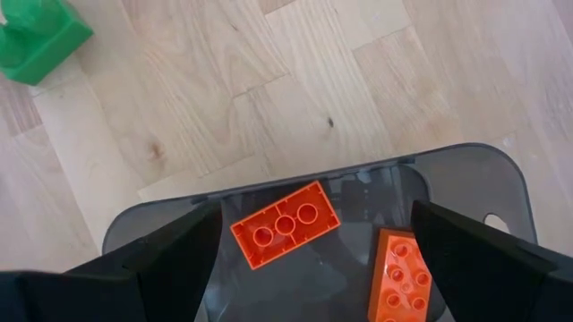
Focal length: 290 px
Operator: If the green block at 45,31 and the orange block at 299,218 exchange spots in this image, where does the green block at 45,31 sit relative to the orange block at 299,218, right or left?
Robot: right
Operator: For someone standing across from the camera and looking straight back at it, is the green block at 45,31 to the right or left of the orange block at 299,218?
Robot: right
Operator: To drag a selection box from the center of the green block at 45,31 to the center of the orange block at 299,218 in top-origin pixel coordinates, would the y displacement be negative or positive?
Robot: positive
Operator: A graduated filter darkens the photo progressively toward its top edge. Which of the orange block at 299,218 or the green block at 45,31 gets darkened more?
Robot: the green block
